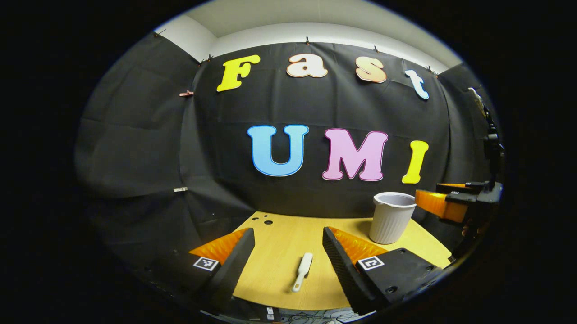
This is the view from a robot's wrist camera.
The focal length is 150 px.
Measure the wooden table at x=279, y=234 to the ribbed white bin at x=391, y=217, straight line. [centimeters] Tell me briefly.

Close to 55.7 cm.

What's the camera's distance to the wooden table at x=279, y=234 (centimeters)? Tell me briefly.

It's about 67.6 cm away.

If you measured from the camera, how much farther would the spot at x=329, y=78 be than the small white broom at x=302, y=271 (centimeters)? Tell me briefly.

Just about 29.2 cm.

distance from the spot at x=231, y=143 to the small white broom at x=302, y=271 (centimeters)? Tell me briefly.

Just about 83.4 cm.

